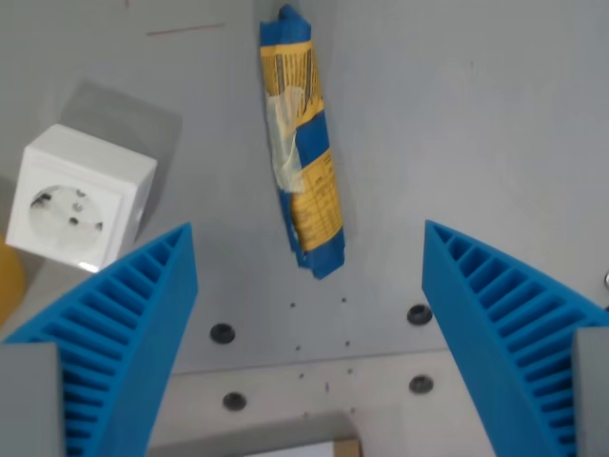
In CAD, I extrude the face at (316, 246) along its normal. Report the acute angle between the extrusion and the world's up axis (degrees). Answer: 24 deg.
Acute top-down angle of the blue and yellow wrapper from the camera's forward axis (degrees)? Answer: 8 deg.
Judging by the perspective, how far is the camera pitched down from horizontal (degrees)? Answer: 66 deg.
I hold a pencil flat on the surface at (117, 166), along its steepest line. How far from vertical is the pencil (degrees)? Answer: 1 deg.
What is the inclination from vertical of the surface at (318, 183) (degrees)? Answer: 43 deg.
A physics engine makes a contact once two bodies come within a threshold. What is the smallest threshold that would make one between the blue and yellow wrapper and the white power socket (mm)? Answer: 72 mm.
